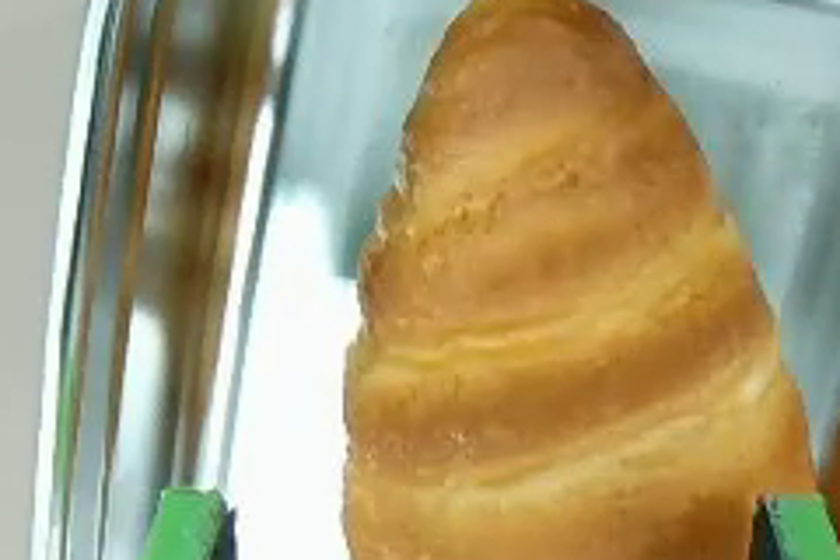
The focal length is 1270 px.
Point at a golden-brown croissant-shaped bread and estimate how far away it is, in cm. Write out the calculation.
Pixel: (575, 411)
Opposite edges: (348, 385), (806, 448)
Apparent size = √((806 - 348)² + (448 - 385)²) = 462 px
Real size ≈ 6.2 cm
Distance = focal length × real size / apparent size = 1270 × 6.2 / 462 = 17.0 cm
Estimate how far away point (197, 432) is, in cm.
20.0
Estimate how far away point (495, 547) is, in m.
0.157
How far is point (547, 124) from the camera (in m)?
0.157
